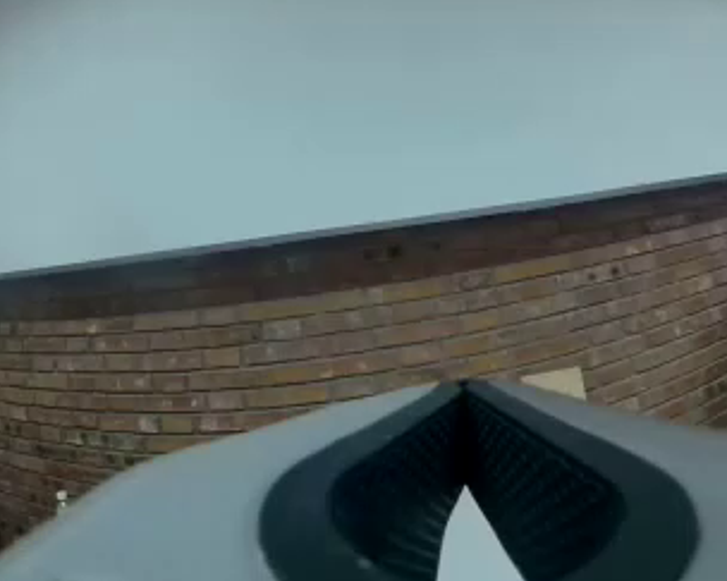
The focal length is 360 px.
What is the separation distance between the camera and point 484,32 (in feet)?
2.913

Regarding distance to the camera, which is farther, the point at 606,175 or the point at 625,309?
the point at 625,309

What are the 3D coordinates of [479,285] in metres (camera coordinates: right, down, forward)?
(0.320, -0.007, 0.977)

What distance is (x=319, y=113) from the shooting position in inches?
36.28

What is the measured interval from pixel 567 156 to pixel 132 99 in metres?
1.350

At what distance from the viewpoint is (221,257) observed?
3.528ft

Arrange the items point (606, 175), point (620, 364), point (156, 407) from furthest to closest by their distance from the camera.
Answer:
1. point (156, 407)
2. point (620, 364)
3. point (606, 175)

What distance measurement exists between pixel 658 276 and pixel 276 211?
1.151 meters

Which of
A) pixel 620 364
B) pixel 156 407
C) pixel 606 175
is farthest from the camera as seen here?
pixel 156 407

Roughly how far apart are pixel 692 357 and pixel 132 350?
1.723 meters

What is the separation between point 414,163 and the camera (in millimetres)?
880

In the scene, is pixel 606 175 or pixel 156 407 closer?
pixel 606 175

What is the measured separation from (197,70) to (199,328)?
2.550 ft

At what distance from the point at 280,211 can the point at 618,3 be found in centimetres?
140.6

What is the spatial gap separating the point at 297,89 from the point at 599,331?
1.123 meters

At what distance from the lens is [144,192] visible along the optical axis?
3.163 ft

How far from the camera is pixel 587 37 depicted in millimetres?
845

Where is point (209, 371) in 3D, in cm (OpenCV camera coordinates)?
(-43.9, 23.7, 105.0)

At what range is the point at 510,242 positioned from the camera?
3.200 ft

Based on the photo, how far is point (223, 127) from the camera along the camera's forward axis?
95.2 cm

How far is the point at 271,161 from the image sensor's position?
0.926m

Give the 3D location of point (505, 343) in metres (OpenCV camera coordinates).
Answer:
(0.383, 0.156, 0.954)
